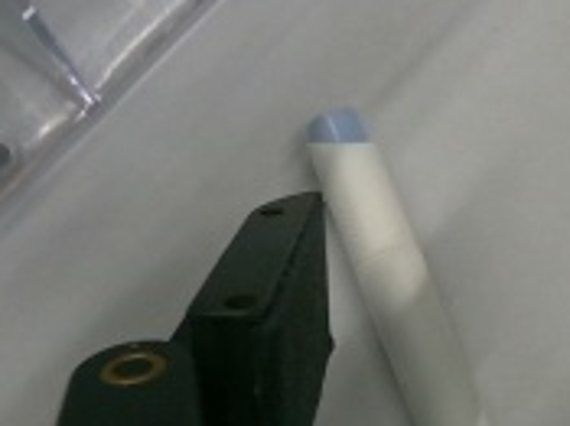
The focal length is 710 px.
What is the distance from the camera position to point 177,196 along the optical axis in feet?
0.468

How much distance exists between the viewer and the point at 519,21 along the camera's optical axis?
0.491 ft

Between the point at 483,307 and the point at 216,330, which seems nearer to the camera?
the point at 216,330

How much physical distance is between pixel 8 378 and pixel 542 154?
0.363 ft

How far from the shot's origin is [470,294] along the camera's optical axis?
13.6 cm

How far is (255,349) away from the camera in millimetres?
73

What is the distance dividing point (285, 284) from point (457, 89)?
80 mm

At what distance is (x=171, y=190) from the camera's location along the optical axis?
0.143m

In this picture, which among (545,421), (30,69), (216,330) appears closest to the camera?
(216,330)

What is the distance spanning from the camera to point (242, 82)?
14.8 cm

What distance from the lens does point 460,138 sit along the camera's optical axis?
5.65 inches

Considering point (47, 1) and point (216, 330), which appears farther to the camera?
point (47, 1)

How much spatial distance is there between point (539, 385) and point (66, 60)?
0.112 m

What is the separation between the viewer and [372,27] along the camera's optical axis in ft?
0.493

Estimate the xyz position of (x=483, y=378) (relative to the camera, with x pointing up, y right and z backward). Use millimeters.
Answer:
(-32, 38, -131)

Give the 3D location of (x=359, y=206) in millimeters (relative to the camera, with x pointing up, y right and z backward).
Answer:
(1, 14, -129)

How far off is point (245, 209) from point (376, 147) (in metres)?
0.028
